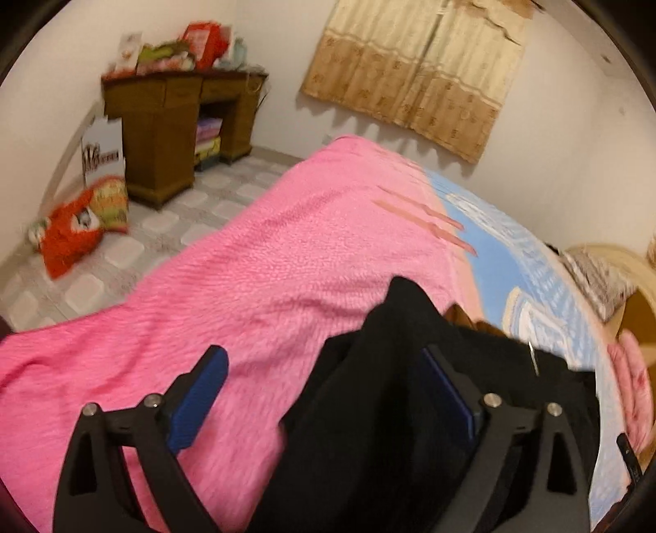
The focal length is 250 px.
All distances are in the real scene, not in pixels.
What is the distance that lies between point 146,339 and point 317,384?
0.141 m

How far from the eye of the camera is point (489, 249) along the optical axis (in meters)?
0.563

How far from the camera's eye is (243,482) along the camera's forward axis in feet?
0.387

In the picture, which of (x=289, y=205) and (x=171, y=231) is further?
(x=171, y=231)

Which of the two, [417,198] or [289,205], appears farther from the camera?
[417,198]

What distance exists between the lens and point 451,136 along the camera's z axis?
143.6cm

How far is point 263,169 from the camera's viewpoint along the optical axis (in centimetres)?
177.7

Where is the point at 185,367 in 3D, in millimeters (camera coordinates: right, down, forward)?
(-98, 65, 157)

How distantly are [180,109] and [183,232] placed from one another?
2.202 feet

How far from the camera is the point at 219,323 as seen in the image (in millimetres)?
193

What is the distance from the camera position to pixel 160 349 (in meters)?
0.161

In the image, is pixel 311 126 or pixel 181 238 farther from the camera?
pixel 311 126

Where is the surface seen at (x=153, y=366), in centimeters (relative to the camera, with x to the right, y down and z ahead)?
(-12.4, 6.4, 14.9)

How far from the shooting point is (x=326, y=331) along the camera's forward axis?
0.222m

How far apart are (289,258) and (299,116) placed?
6.220ft

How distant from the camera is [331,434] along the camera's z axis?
0.134 m

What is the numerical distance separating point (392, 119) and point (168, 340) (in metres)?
1.910

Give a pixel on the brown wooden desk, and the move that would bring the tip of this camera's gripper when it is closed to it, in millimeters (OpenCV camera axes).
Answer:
(164, 123), offset (-766, -807, 750)

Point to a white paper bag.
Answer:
[103,152]
